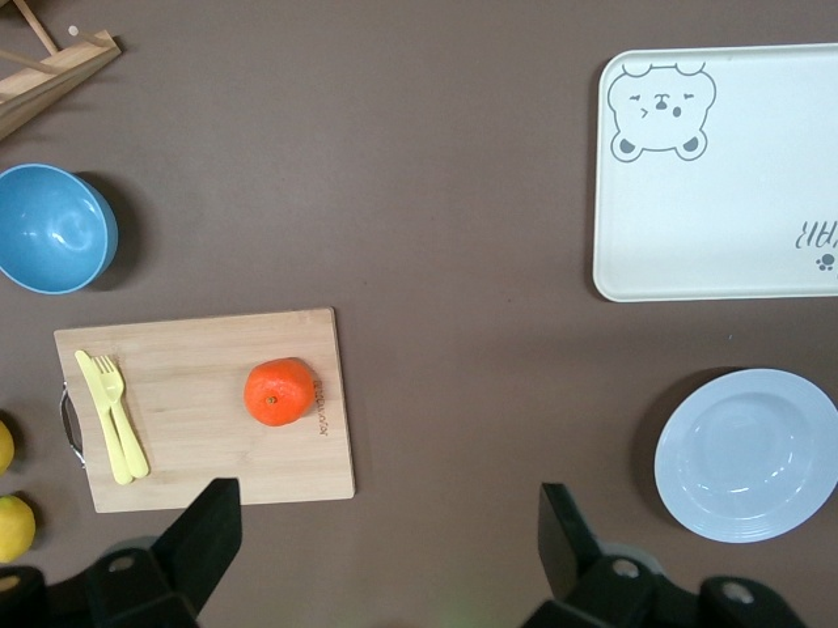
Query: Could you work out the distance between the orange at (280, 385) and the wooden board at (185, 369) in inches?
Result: 5.6 inches
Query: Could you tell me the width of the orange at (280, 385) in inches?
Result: 2.9 inches
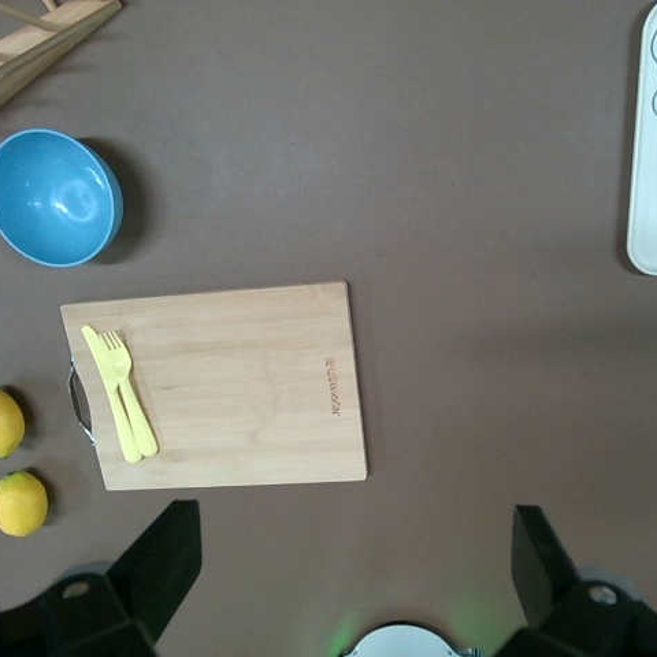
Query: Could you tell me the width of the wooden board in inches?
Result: 12.7 inches
